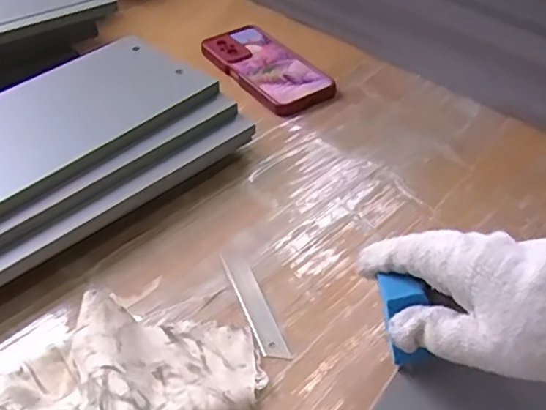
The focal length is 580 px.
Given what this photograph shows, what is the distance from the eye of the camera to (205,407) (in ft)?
1.142

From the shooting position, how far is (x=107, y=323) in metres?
0.379

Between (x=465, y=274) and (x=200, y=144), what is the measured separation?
0.317 m

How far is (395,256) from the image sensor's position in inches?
13.10

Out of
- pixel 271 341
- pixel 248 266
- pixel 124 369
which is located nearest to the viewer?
pixel 124 369

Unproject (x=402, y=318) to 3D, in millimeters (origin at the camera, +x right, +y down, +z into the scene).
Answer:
(72, 63, 325)

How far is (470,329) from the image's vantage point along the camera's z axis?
30.1cm

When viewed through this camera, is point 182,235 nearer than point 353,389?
No

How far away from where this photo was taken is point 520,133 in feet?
1.960

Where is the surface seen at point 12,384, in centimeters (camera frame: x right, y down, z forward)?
(-15.9, 10.9, 35.5)

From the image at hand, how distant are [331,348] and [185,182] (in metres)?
0.218

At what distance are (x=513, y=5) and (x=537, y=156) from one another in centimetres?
14.3

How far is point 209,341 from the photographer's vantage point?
15.96 inches

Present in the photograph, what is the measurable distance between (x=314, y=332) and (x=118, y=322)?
13.6 centimetres

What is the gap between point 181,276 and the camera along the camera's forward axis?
0.454 m

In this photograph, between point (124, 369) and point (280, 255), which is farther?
point (280, 255)

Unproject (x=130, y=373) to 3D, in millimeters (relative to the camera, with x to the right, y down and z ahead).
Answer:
(-87, 103, 354)

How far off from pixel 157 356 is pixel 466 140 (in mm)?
374

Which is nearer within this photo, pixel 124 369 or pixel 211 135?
pixel 124 369

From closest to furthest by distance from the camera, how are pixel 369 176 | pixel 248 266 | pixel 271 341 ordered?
pixel 271 341
pixel 248 266
pixel 369 176

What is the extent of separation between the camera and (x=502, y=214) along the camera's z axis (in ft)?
1.635

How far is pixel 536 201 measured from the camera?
1.672ft

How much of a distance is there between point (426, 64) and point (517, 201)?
22.6 cm
